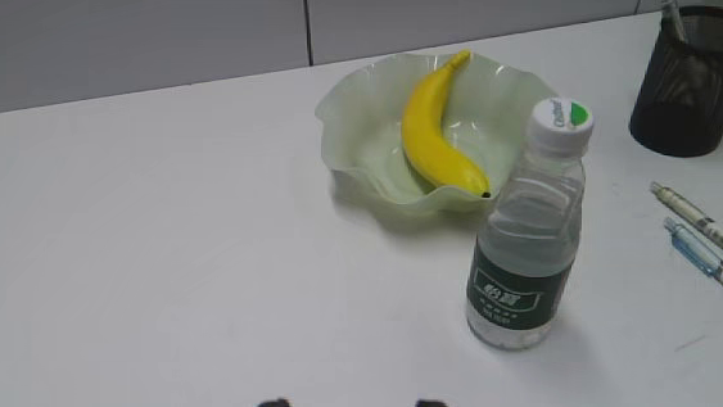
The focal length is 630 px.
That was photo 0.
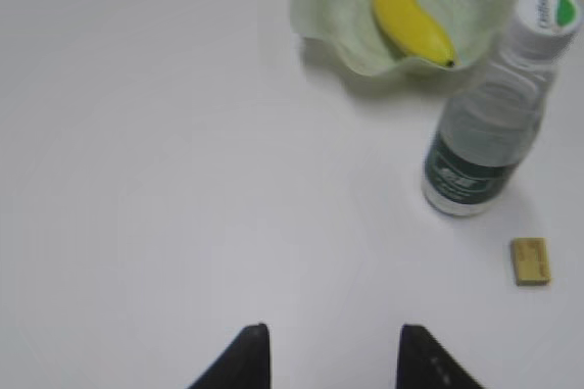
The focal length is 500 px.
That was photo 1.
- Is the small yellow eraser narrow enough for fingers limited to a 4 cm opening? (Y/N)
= Y
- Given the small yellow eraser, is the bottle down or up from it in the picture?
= up
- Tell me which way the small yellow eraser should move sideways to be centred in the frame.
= left
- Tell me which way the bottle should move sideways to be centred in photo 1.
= left
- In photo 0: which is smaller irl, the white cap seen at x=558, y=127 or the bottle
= white cap
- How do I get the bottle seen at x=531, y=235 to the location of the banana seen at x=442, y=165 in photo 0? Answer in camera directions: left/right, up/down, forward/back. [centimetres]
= left: 1.8 / up: 6.7 / forward: 16.4
